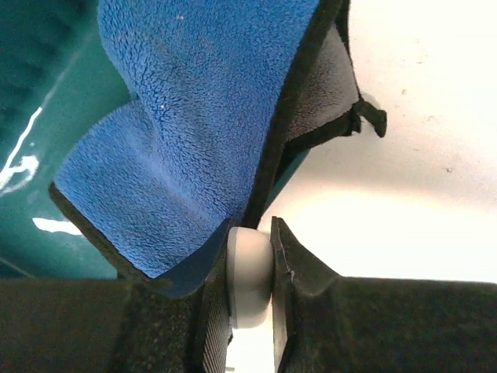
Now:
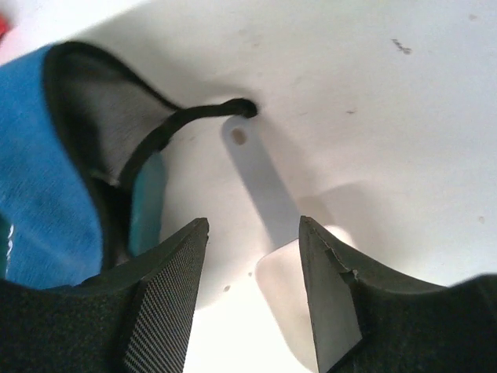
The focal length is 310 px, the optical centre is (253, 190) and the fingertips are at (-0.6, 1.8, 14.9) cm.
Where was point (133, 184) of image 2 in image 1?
[295, 156]
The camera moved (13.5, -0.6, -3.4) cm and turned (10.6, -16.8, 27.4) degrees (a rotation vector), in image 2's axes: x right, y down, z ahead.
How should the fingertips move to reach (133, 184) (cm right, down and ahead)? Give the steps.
Same point in image 1: (295, 156)
Lens distortion: small
Corrected for the turn = (295, 156) rotated by (-10.6, 16.8, -27.4) degrees = (381, 172)
Shift in x = 381 − 133 = 248 px
Pixels from centre = 381 − 253 = 128 px
Depth = (focal length × move right − pixels from centre × move ahead) / shift = (310 × 13.5 − 128 × (-3.4)) / 248 = (4185 − (-435.2)) / 248 = 4620.2 / 248 = 18.6 cm
Right of the camera = (x − centre x) × depth / focal length = (133 − 253) × 18.6 / 310 = -7.2 cm
Down from the camera = (y − centre y) × depth / focal length = (184 − 190) × 18.6 / 310 = -0.4 cm
From the fingertips = (right, down, depth) − fingertips = (-7.2, -0.4, 18.6) − (-0.6, 1.8, 14.9) = (-6.6, -2.2, 3.7) cm
Is that point where the fingertips would close? no
